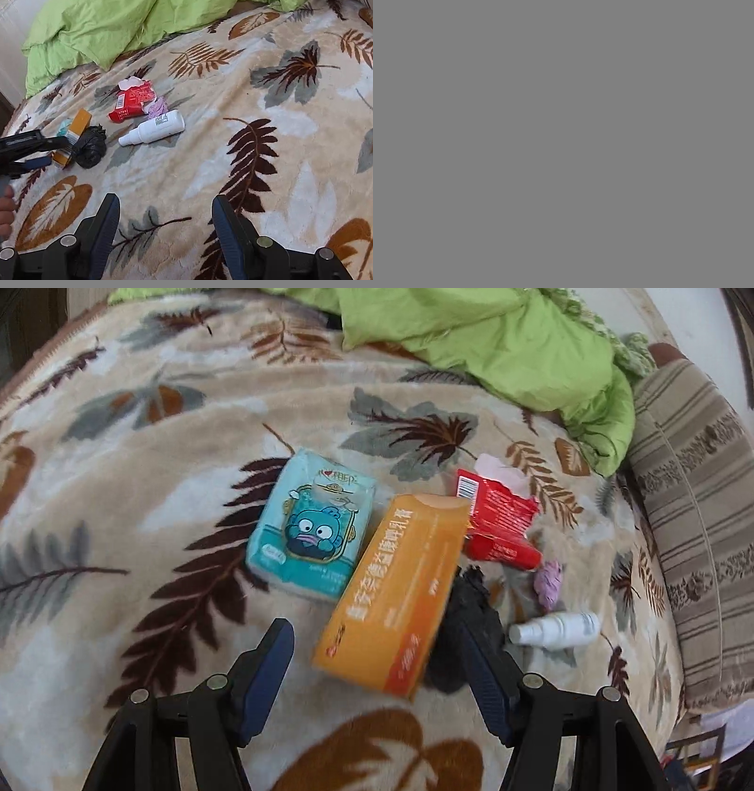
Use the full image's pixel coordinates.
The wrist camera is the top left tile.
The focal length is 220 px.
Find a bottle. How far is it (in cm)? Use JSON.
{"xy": [152, 128], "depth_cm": 28.8}
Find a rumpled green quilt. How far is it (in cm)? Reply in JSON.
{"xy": [132, 2], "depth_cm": 53.6}
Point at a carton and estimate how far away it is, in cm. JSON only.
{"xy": [75, 137], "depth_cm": 33.7}
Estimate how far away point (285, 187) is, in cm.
17.3
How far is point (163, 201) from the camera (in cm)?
22.5
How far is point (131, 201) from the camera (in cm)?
24.3
